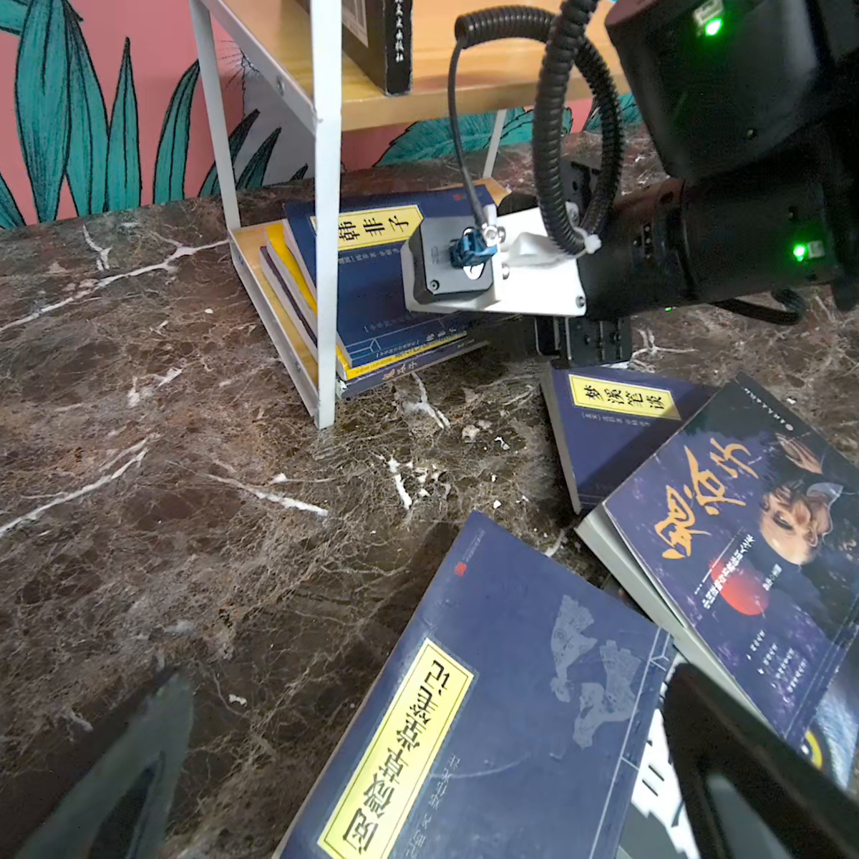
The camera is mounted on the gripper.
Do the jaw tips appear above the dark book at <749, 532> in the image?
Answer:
No.
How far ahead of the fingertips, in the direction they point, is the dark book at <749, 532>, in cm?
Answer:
18.1cm.
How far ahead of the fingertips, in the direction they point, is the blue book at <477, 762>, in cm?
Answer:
7.5cm.
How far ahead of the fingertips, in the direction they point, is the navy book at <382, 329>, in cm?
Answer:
25.4cm.
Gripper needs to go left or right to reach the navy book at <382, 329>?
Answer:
The answer is left.
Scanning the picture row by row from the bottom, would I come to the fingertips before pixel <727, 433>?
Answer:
Yes.
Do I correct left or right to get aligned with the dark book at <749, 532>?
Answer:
Right.
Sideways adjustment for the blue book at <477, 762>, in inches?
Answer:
1.1in to the right, more or less.
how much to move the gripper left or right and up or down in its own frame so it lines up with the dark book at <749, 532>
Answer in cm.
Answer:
Shift 21.3cm to the right and 11.4cm down.
